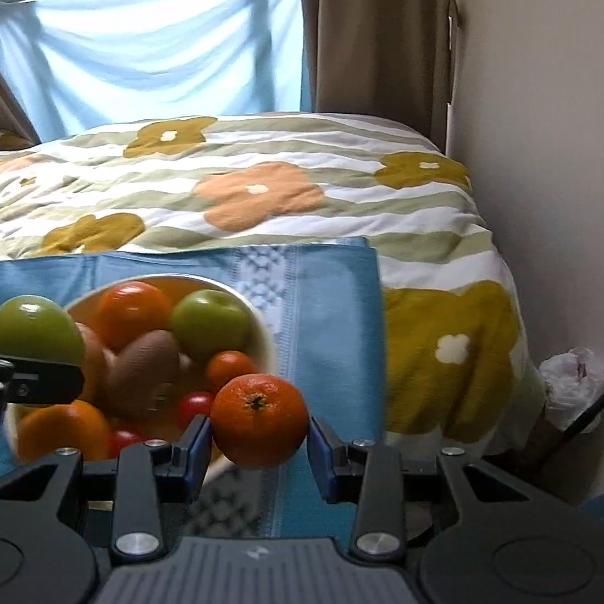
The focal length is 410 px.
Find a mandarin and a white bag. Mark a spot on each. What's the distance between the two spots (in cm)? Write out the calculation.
Mandarin: pixel (259, 419), depth ≈ 13.2 cm
White bag: pixel (575, 375), depth ≈ 56.2 cm
Gap across the image ≈ 56.9 cm
Depth gap = 56.2 - 13.2 = 43.0 cm
Total distance = sqrt(gap across the image^2 + depth gap^2) = sqrt(56.9^2 + 43.0^2) = 71.3 cm
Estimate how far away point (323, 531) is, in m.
0.215
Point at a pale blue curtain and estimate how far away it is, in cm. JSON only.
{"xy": [141, 56], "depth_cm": 132.4}
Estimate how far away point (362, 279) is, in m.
0.361
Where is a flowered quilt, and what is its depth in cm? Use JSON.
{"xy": [196, 183], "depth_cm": 91.8}
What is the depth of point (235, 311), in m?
0.290
